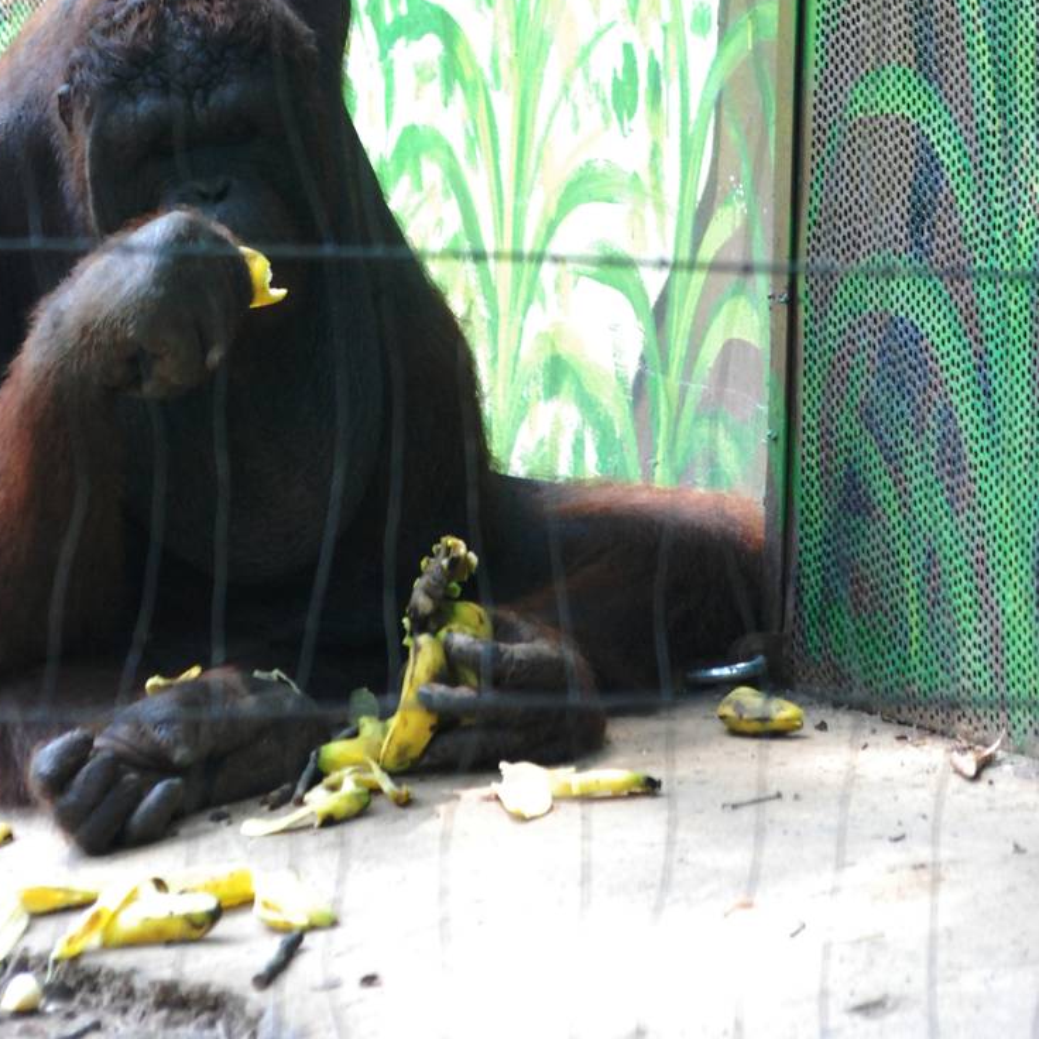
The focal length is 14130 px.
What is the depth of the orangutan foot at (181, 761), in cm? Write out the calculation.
Opposite edges: (42, 807), (309, 699)
True size: about 22.8 cm
Apparent size = sqrt((309 - 42)^2 + (807 - 699)^2) = 288 px
Depth = focal length * true size / apparent size = 14130 * 22.8 / 288 = 1118.6 cm
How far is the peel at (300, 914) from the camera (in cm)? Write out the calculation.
Opposite edges: (252, 911), (336, 911)
True size: about 6.5 cm
Apparent size = 336 - 252 = 84 px
Depth = focal length * true size / apparent size = 14130 * 6.5 / 84 = 1093.4 cm
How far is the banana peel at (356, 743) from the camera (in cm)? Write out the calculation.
Opposite edges: (320, 776), (387, 726)
True size: about 6.9 cm
Apparent size = sqrt((387 - 320)^2 + (776 - 726)^2) = 84 px
Depth = focal length * true size / apparent size = 14130 * 6.9 / 84 = 1160.7 cm
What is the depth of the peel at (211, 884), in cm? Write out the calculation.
Opposite edges: (164, 884), (254, 875)
True size: about 7.0 cm
Apparent size = sqrt((254 - 164)^2 + (884 - 875)^2) = 90 px
Depth = focal length * true size / apparent size = 14130 * 7.0 / 90 = 1099.0 cm
